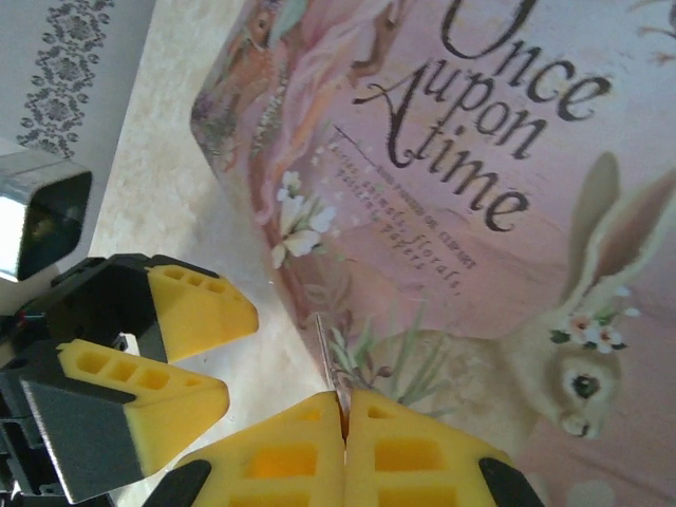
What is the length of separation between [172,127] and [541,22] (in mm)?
442

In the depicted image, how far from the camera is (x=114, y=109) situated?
0.642 meters

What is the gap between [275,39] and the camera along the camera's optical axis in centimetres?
17.8

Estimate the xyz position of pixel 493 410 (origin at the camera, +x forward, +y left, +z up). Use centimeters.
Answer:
(9.1, -3.4, -3.4)

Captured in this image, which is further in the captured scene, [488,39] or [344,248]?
[344,248]

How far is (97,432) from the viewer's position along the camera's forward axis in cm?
14.6

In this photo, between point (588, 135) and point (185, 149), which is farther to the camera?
point (185, 149)

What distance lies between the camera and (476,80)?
10.6 cm

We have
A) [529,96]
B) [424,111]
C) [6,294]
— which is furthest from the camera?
[6,294]

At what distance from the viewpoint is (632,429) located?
74mm

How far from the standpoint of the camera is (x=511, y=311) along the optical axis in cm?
9.2

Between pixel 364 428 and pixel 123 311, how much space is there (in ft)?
0.642

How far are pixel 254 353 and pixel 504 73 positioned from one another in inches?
9.63

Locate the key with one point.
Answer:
(324,354)

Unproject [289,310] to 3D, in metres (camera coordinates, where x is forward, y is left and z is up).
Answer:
(0.146, 0.017, -0.018)

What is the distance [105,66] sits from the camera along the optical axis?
0.619 m

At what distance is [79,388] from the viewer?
142 millimetres

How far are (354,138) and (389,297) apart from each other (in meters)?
0.054
